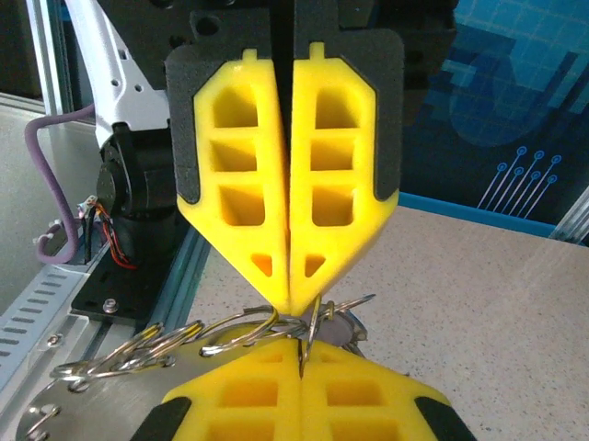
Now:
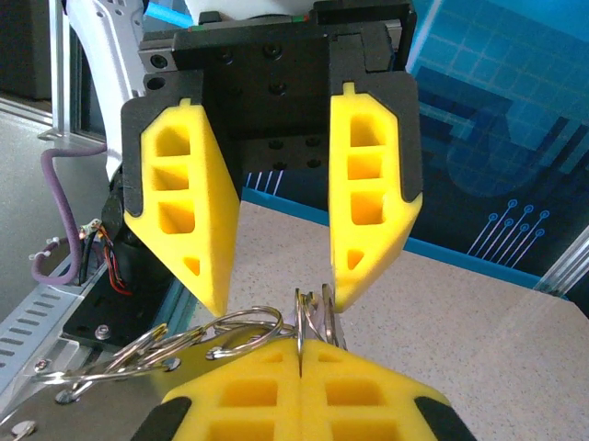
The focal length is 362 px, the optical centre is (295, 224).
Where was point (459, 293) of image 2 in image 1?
[470, 246]
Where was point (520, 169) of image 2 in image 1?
[527, 113]
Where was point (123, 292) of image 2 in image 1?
[128, 266]
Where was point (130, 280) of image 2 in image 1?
[133, 255]
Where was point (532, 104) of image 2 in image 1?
[537, 41]
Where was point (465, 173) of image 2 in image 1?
[469, 123]
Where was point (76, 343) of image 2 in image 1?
[86, 317]
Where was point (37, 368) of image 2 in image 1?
[49, 343]
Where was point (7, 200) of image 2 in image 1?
[7, 188]
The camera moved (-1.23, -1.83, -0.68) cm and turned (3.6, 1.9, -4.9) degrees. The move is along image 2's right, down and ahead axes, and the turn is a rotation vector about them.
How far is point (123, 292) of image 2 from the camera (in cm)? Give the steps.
Match in image 1: (128, 266)
Lens distortion: small
Without the rotation = (128, 266) rotated by (-3.6, -1.9, 4.9) degrees = (108, 275)
Shift in y = 275 - 292 = -17 px
Pixels from centre = 275 - 224 = 51 px
Depth = (focal length * move down - pixels from centre * move ahead) / shift = (362 * (-1.83) - 51 * (-0.68)) / (-17) = (-662.46 - (-34.68)) / (-17) = -627.78 / (-17) = 36.9 cm
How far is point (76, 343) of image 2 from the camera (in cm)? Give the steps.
Match in image 1: (86, 317)
Lens distortion: small
Without the rotation = (86, 317) rotated by (-3.6, -1.9, 4.9) degrees = (57, 324)
Shift in x = 57 - 76 = -19 px
Pixels from centre = 57 - 295 = -238 px
Depth = (focal length * move right - pixels from centre * move ahead) / shift = (362 * (-1.23) - (-238) * (-0.68)) / (-19) = (-445.26 - 161.84) / (-19) = -607.1 / (-19) = 32.0 cm
